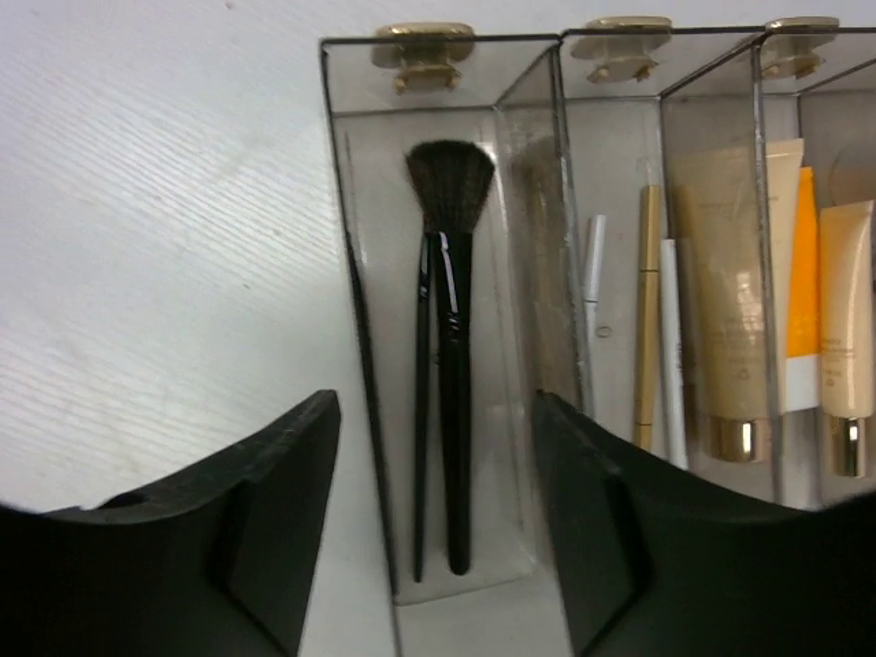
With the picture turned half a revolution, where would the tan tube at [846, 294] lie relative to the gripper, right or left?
Left.

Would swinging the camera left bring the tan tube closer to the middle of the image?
No.

